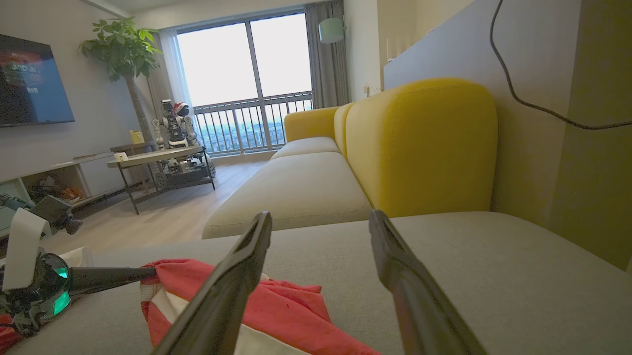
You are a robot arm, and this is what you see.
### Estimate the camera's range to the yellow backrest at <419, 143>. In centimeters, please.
63.0 cm.

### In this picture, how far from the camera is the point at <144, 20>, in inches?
133.7 in.

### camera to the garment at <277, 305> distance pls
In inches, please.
9.9 in.

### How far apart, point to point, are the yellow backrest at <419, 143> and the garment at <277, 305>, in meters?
0.550 m.

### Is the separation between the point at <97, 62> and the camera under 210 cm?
No.

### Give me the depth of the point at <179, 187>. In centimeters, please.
264.8 cm.

